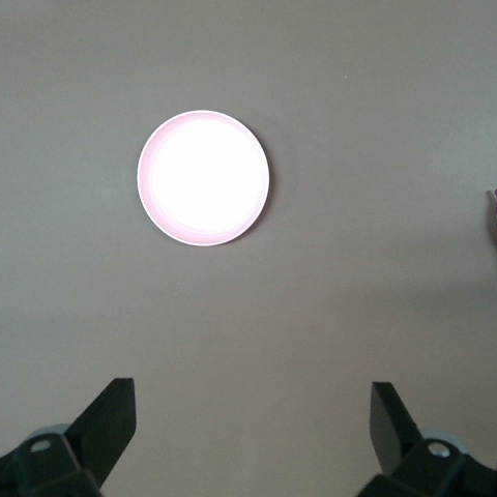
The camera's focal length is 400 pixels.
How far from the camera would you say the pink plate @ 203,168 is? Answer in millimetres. 609 millimetres
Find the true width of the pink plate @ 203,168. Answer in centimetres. 19.8 centimetres
